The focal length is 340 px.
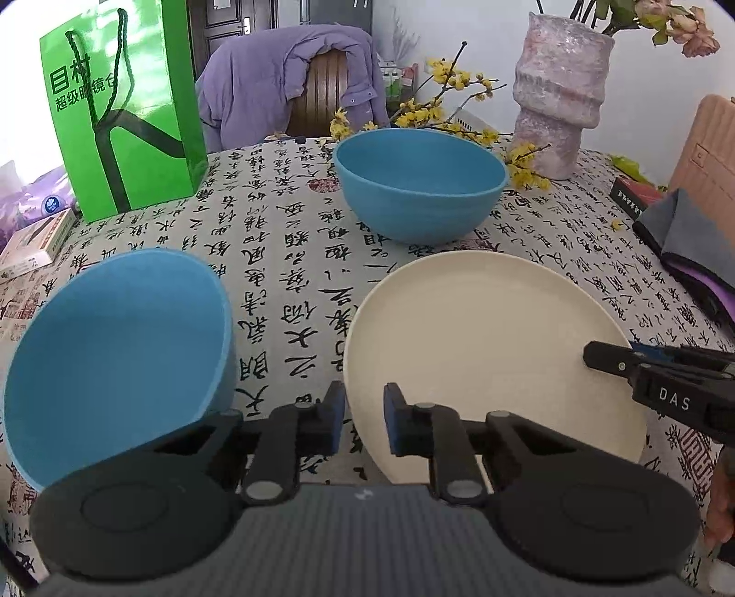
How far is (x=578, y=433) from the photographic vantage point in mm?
170

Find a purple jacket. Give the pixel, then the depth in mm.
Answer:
(294, 78), 804 mm

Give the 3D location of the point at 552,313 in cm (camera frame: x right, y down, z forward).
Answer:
(13.3, 0.6, 22.0)

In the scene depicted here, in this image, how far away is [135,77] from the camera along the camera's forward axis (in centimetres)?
24.0

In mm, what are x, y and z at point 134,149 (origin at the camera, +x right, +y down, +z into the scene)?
(-265, -180, 297)

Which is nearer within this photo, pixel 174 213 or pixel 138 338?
pixel 138 338

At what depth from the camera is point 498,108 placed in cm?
100.4

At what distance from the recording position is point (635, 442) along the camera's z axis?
14.5 centimetres

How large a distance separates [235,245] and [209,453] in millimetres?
254

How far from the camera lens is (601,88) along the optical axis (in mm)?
313

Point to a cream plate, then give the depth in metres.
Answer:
(483, 340), 0.215 metres

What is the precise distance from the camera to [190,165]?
34.5 cm

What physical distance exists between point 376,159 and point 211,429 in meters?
0.296

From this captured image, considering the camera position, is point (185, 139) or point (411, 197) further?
point (185, 139)

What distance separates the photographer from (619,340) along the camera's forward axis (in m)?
0.187

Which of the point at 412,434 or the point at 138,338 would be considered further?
the point at 138,338

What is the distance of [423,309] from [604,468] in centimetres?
16.5

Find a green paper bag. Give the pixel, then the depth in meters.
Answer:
[124, 115], 0.266 meters

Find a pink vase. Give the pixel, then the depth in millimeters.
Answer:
(558, 92), 328 millimeters

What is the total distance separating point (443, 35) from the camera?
1.204 meters

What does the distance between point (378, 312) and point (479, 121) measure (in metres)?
1.252
